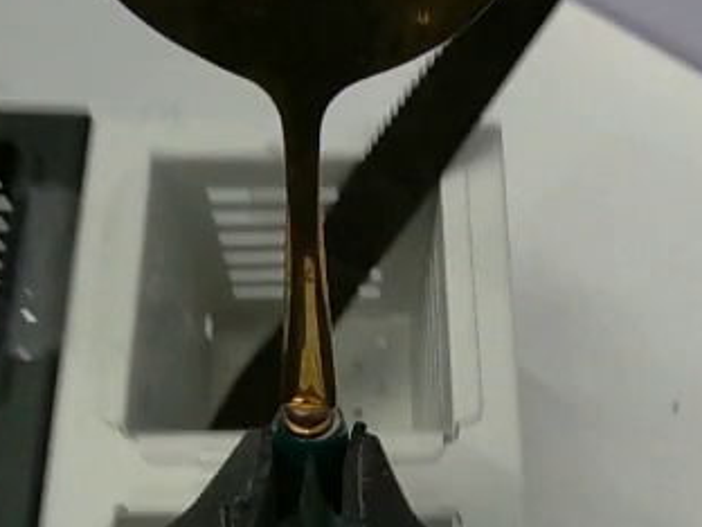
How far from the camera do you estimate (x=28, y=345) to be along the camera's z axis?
20.2 centimetres

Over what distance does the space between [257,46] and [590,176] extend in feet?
0.925

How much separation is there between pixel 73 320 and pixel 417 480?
8.8cm

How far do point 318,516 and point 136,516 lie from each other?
66 millimetres

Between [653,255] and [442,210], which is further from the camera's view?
[653,255]

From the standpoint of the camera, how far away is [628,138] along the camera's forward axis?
1.267 feet

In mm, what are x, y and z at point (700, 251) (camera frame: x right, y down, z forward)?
(144, -5, 364)

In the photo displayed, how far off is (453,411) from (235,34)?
0.108 m

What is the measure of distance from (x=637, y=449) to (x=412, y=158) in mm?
167

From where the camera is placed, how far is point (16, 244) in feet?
0.700

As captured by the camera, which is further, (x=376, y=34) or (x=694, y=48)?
(x=694, y=48)

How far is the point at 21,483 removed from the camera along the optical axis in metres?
0.188

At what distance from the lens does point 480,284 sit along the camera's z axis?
21.2cm

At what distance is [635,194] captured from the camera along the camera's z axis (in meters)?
0.375

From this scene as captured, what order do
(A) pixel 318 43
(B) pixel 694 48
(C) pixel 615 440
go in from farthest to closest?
1. (B) pixel 694 48
2. (C) pixel 615 440
3. (A) pixel 318 43

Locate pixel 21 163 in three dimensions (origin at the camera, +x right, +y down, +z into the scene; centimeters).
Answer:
(-8.3, -2.5, 22.4)

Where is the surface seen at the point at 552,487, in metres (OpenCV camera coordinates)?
(0.074, 0.083, 0.320)

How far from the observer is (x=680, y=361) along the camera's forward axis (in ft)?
1.125

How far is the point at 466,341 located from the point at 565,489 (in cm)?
14.1

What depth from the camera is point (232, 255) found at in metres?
0.262

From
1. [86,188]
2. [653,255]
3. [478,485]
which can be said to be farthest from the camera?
[653,255]

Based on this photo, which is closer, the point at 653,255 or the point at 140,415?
the point at 140,415

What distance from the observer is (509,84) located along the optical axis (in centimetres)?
39.6
